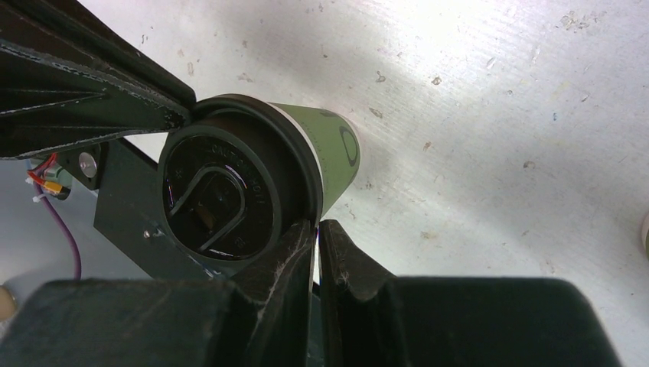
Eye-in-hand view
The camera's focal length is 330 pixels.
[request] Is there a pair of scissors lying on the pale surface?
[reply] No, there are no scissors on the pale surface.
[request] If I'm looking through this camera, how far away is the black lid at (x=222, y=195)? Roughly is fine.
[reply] The black lid at (x=222, y=195) appears at a camera distance of 15 centimetres.
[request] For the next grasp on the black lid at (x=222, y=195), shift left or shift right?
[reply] Horizontally, the black lid at (x=222, y=195) is offset from the gripper to the left.
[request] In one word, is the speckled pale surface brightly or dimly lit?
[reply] Brightly
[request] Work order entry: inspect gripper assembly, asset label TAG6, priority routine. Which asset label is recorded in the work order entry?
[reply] TAG6
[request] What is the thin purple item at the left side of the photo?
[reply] A cable
